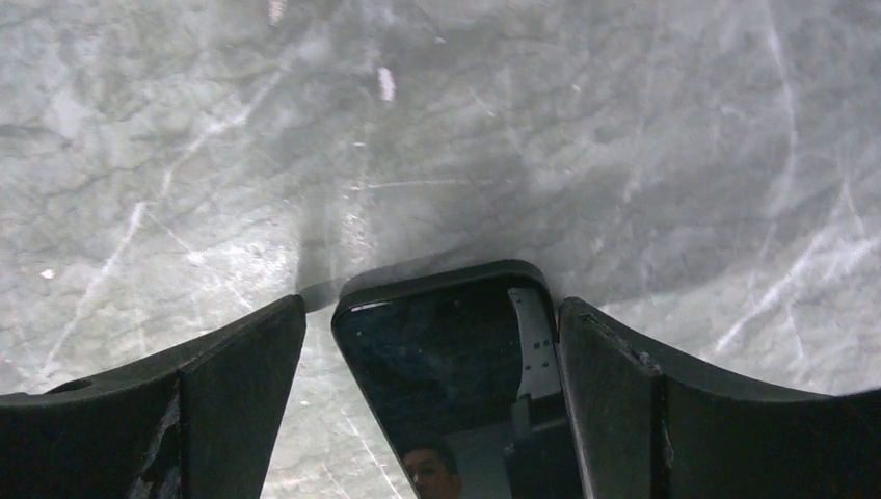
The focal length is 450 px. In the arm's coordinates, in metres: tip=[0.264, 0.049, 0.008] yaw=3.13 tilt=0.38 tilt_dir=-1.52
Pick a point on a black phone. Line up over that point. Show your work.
Black phone: at (445, 337)
Going straight down, the gripper lands at: (431, 304)
Gap right in the picture ≈ 0.005 m
Gap up in the picture ≈ -0.007 m
Picture right, in the arm's axes = (cos(yaw), sin(yaw)) = (cos(3.13), sin(3.13)) = (-1.000, 0.012)
Picture up, in the arm's axes = (-sin(yaw), cos(yaw)) = (-0.012, -1.000)
Move = gap right × picture right + gap up × picture up = 0.005 × (-1.000, 0.012) + (-0.007) × (-0.012, -1.000) = (-0.005, 0.007) m
Goal = tip + move = (0.264, 0.049) + (-0.005, 0.007) = (0.259, 0.056) m
Distance to move = √((-0.005)² + 0.007²) = 0.009 m
Lined up before the move (within 0.02 m)? 0.009 < 0.02, so yes
